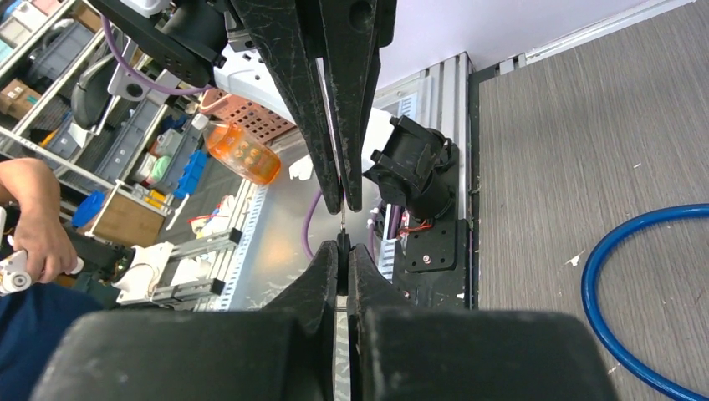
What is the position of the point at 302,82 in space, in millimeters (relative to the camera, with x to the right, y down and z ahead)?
(-17, -43, 126)

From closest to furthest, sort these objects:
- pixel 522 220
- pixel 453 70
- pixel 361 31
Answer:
1. pixel 361 31
2. pixel 522 220
3. pixel 453 70

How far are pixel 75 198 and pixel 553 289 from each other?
3.92 metres

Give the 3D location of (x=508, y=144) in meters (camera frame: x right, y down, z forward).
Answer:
(0.215, -0.083, 0.489)

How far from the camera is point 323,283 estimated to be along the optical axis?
0.10m

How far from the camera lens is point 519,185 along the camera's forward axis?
447mm

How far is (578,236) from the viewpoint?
0.38m

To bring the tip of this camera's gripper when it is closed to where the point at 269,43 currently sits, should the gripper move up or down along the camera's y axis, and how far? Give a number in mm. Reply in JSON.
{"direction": "up", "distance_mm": 71}

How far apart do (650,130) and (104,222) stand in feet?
11.54

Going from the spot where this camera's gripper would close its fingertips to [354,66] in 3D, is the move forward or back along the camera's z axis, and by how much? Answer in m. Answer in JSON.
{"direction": "back", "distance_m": 0.026}

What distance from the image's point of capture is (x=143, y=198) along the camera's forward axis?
3440mm

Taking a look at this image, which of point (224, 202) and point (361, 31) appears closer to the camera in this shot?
point (361, 31)

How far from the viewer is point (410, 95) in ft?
2.22

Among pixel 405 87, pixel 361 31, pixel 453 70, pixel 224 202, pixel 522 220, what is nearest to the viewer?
pixel 361 31

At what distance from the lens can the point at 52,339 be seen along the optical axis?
2.547 feet

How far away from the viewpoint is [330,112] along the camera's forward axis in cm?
13.6

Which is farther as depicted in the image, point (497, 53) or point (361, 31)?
point (497, 53)

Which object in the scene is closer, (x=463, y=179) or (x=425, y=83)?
(x=463, y=179)

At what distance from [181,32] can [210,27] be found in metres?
0.03

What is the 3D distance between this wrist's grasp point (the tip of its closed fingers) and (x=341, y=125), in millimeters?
50

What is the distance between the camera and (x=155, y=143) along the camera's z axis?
3.71 metres

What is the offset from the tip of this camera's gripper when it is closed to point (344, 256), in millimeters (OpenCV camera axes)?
(1, 0, -23)

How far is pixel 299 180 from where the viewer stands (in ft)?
2.49

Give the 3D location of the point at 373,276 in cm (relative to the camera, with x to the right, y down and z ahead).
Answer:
(0.7, 2.0, 10.3)

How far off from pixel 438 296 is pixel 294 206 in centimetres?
37.5

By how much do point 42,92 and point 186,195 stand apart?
56.90 inches

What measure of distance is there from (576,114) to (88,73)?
0.60 meters
